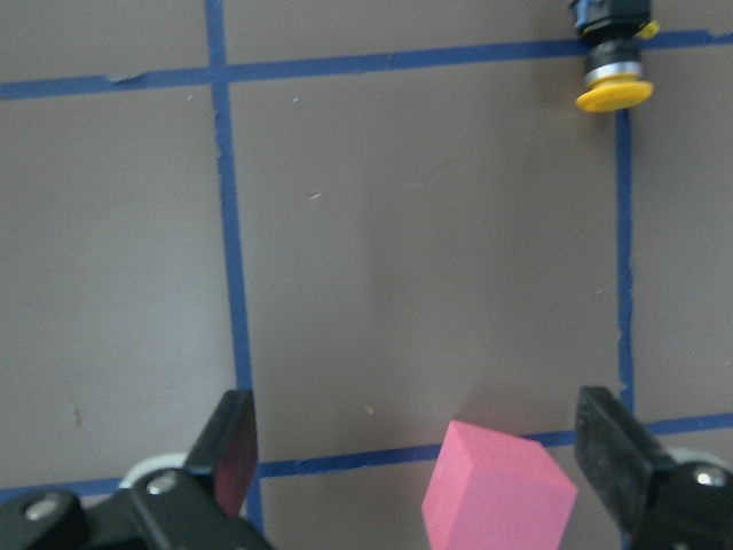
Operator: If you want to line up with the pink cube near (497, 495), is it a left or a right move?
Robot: My answer: right.
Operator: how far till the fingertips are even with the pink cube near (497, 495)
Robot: Something like 10.1 cm.
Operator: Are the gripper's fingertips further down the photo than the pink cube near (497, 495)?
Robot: No.
